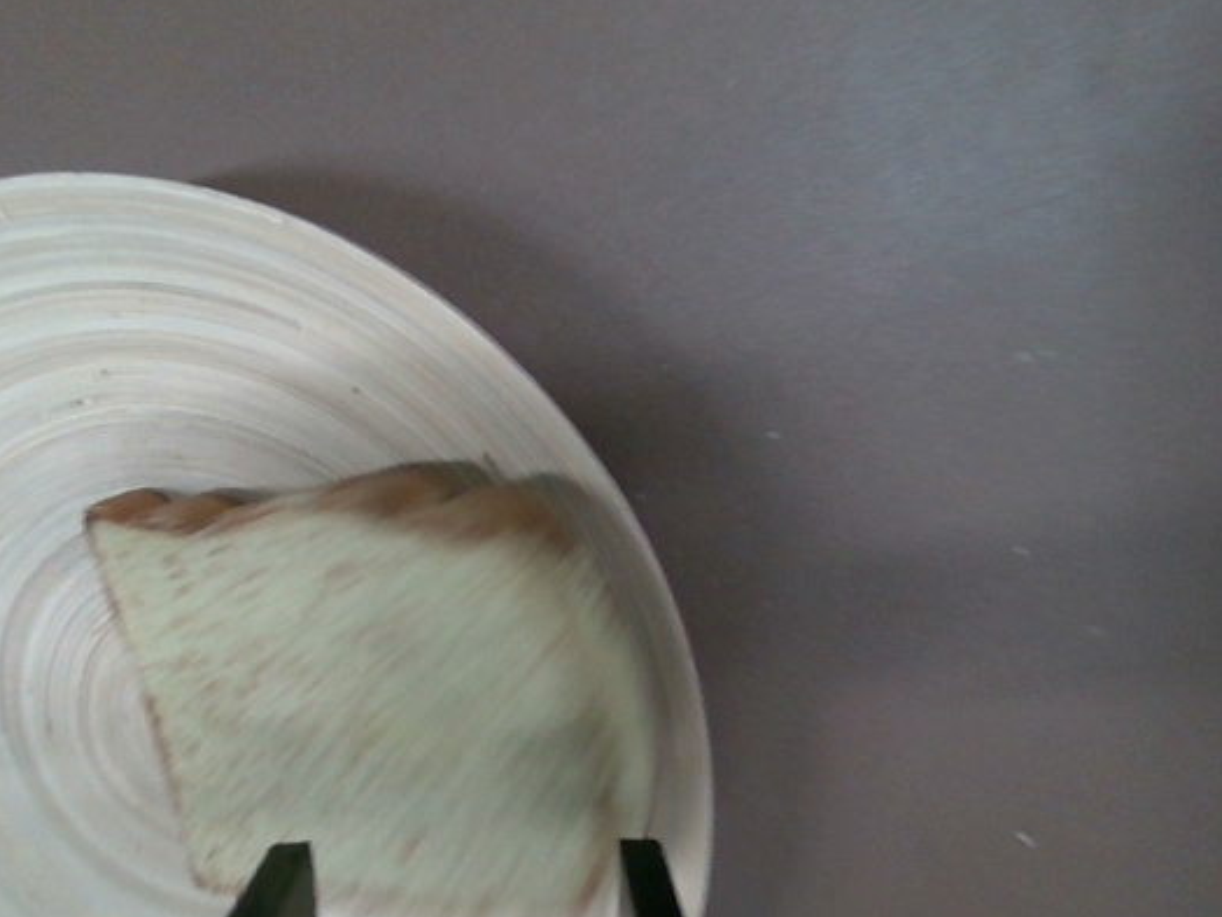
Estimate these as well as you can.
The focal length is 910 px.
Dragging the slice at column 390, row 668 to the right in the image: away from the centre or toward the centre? toward the centre
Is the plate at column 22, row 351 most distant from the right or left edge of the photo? right
